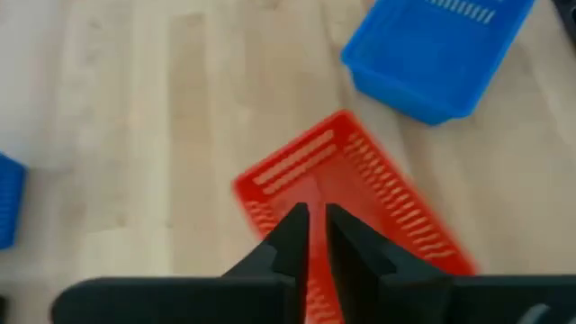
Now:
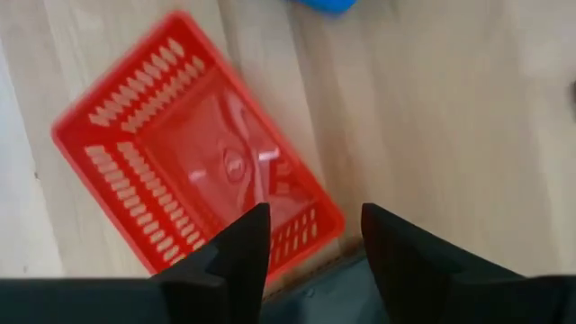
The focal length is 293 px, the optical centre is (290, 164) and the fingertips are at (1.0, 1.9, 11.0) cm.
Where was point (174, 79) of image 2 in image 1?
[315, 156]
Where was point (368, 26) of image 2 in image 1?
[457, 134]
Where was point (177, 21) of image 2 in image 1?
[341, 116]
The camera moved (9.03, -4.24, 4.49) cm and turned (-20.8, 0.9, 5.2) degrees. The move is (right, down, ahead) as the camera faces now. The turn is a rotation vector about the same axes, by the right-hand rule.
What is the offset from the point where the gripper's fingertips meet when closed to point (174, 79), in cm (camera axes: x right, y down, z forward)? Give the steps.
In image 1: (315, 156)
Lens distortion: small
Corrected for the turn = (315, 156) rotated by (20.8, -0.9, -5.2) degrees = (306, 41)
Shift in x = 306 - 174 = 132 px
Pixels from centre = 306 - 290 = 16 px
Depth = (focal length * move right - pixels from centre * move ahead) / shift = (293 * 9.03 - 16 * 4.49) / 132 = (2645.79 - 71.84) / 132 = 2573.95 / 132 = 19.5 cm
Right of the camera = (x - centre x) * depth / focal length = (174 - 290) * 19.5 / 293 = -7.7 cm
Down from the camera = (y - centre y) * depth / focal length = (79 - 164) * 19.5 / 293 = -5.7 cm
Offset = (right, down, depth) - fingertips = (-7.7, -5.7, 19.5) - (1.0, 1.9, 11.0) = (-8.7, -7.6, 8.5) cm
Would the fingertips close on that exact spot? no
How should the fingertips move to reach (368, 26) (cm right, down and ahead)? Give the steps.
In image 1: (457, 134)
Lens distortion: small
Corrected for the turn = (457, 134) rotated by (20.8, -0.9, -5.2) degrees = (462, 0)
Shift in x = 462 - 368 = 94 px
Pixels from centre = 462 - 290 = 172 px
Depth = (focal length * move right - pixels from centre * move ahead) / shift = (293 * 9.03 - 172 * 4.49) / 94 = (2645.79 - 772.28) / 94 = 1873.51 / 94 = 19.9 cm
Right of the camera = (x - centre x) * depth / focal length = (368 - 290) * 19.9 / 293 = 5.3 cm
Down from the camera = (y - centre y) * depth / focal length = (26 - 164) * 19.9 / 293 = -9.4 cm
Offset = (right, down, depth) - fingertips = (5.3, -9.4, 19.9) - (1.0, 1.9, 11.0) = (4.3, -11.3, 8.9) cm
Would the fingertips close on that exact spot? no
